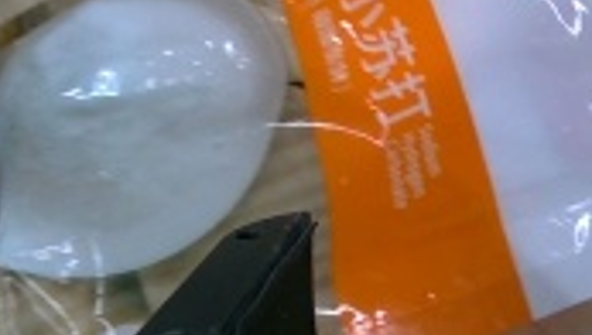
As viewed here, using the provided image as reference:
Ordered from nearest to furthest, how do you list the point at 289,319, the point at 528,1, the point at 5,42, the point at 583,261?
the point at 289,319 < the point at 583,261 < the point at 528,1 < the point at 5,42

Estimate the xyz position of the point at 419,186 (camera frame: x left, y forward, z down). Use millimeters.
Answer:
(-27, 158, 4)

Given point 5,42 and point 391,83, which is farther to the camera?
point 5,42

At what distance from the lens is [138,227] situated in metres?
0.18

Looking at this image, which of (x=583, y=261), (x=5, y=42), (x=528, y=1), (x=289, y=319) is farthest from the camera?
(x=5, y=42)

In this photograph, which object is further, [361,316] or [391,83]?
[391,83]

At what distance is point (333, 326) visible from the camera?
15.0 cm

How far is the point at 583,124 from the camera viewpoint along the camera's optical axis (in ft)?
0.51

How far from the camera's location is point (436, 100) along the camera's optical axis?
6.50 inches

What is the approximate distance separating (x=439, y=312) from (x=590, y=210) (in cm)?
3.9

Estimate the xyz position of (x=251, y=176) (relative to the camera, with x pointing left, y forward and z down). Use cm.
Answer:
(0.9, 17.6, 0.2)

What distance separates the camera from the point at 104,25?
8.28 inches

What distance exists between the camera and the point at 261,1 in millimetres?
197

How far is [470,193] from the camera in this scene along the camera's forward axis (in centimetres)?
15.3

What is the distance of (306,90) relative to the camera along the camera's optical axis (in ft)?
0.59

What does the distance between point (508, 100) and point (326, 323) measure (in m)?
0.06

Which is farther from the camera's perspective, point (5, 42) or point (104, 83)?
point (5, 42)

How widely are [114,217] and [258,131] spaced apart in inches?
1.50

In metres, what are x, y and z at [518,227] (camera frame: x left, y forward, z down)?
(-0.046, 0.148, 0.012)

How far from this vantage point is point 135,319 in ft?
0.56

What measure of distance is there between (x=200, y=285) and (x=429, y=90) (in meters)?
0.10

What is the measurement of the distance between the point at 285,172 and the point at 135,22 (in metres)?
0.06

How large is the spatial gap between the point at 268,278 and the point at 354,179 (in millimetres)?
81
